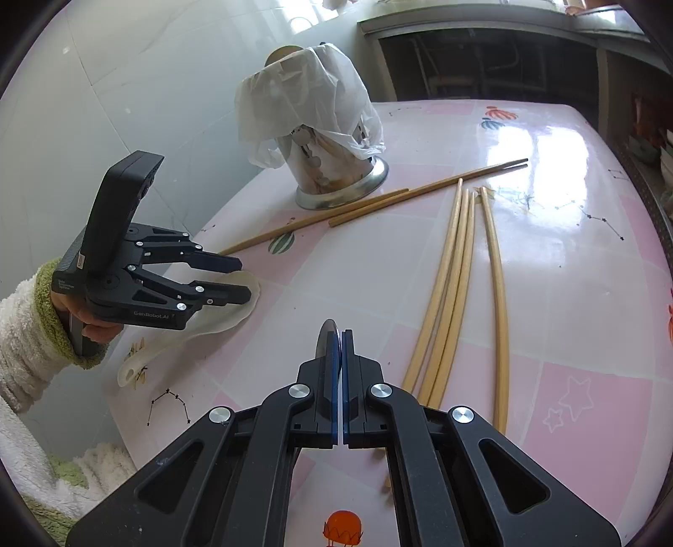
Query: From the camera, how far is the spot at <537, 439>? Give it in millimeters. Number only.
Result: 83
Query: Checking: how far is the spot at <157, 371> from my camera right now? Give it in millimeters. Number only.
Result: 203
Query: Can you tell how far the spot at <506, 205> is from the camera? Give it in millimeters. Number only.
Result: 189
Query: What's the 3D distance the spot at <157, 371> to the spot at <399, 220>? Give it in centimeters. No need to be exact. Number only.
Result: 28
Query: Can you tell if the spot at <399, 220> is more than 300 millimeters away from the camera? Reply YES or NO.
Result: NO
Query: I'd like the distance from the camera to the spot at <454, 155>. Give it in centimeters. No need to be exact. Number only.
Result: 27
